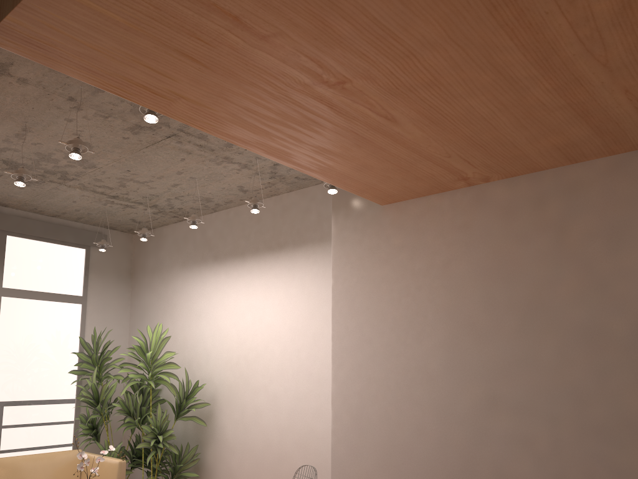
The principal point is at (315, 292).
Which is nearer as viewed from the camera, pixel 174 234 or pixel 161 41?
pixel 161 41

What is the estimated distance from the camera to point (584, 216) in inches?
120

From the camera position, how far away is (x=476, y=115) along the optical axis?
252 cm

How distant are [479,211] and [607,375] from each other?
3.96ft

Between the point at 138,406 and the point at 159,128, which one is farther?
the point at 138,406

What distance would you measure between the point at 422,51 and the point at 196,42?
0.82 m

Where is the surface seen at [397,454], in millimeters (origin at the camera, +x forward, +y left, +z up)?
(3629, -542, -1064)

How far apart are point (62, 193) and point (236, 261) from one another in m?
1.90

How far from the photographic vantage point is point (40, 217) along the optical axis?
6444 millimetres

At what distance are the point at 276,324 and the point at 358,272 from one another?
169 cm

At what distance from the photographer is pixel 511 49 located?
2.00m

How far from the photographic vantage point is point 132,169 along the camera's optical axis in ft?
16.2

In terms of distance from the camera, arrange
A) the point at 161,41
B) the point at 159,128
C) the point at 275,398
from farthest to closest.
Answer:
the point at 275,398
the point at 159,128
the point at 161,41

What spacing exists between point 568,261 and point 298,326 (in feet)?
9.07

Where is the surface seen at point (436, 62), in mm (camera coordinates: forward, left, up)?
(2086, -461, 875)

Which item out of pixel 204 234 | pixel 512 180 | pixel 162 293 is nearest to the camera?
pixel 512 180

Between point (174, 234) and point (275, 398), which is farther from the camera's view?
point (174, 234)

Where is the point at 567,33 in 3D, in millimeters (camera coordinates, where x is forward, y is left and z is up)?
(1906, -875, 897)

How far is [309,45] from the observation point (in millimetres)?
1986

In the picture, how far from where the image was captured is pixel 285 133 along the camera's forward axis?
8.98 ft

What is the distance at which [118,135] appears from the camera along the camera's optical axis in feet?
13.8

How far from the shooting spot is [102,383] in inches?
249

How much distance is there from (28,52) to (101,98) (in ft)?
5.53
